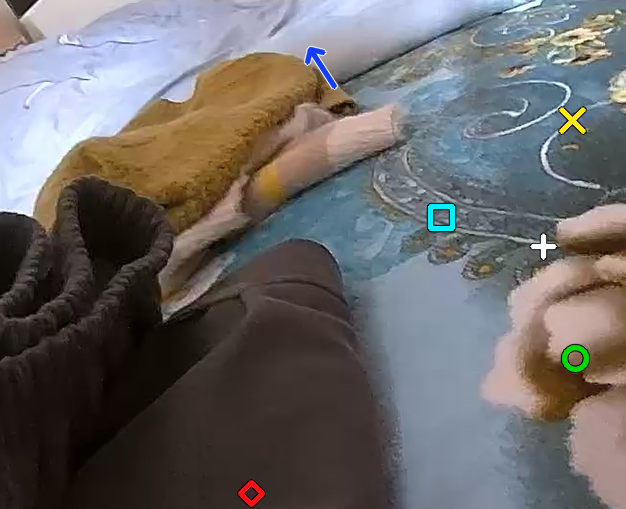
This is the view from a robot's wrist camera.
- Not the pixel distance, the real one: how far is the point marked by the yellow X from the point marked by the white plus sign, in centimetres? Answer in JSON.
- {"value_cm": 12.2}
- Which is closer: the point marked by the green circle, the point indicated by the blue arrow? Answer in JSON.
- {"value": "point marked by the green circle"}
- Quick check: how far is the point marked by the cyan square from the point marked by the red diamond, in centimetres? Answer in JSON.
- {"value_cm": 19.1}
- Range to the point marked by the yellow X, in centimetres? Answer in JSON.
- {"value_cm": 31.9}
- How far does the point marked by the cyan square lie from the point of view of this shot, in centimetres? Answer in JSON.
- {"value_cm": 30.8}
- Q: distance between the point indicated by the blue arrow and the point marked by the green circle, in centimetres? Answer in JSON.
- {"value_cm": 58.1}
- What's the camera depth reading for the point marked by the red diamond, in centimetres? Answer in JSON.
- {"value_cm": 16.3}
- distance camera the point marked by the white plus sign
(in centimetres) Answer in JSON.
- {"value_cm": 24.0}
